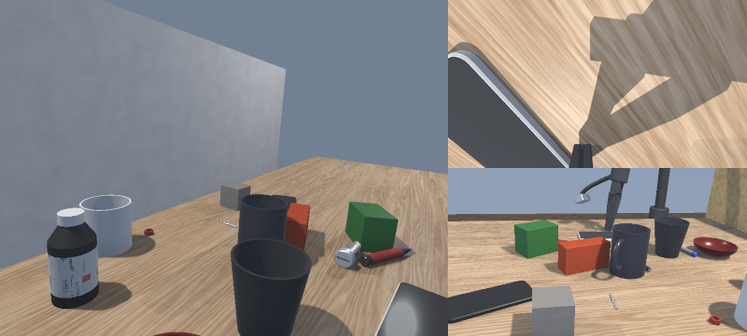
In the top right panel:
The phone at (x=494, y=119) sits 108 mm from the camera.
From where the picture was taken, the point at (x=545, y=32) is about 83 mm away.
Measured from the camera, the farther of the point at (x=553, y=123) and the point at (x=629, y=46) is the point at (x=553, y=123).
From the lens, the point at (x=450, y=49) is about 96 mm away.
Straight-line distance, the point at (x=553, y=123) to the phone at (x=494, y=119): 40 mm.
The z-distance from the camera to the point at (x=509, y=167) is 132 mm.
